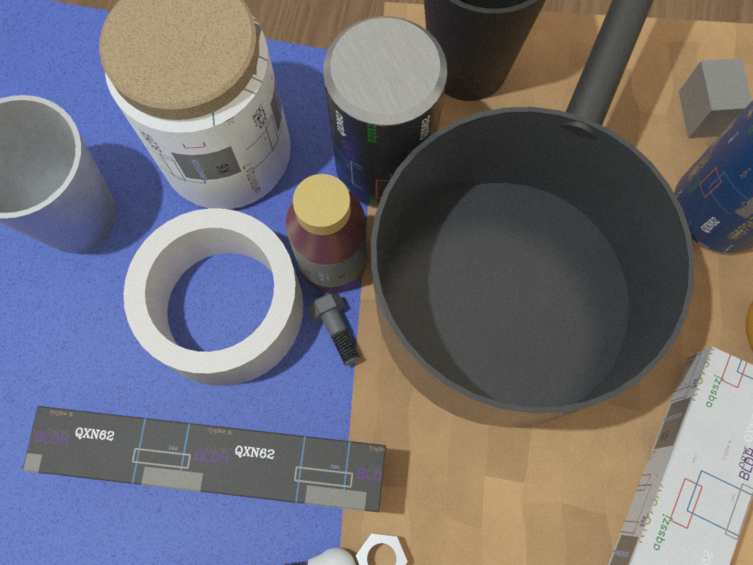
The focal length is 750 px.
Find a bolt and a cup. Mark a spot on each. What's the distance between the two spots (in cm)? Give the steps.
Bolt: pixel (335, 325), depth ≈ 46.3 cm
Cup: pixel (43, 171), depth ≈ 48.4 cm
Difference across the image ≈ 21.5 cm
Depth difference = 48.4 - 46.3 = 2.1 cm
Total distance = √(difference across the image² + depth difference²) = √(21.5² + 2.1²) = 21.6 cm
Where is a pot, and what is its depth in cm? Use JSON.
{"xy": [533, 254], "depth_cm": 48.8}
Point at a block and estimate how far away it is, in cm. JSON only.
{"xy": [714, 96], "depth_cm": 48.1}
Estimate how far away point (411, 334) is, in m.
0.473
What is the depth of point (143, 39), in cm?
38.6
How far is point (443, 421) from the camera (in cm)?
46.1
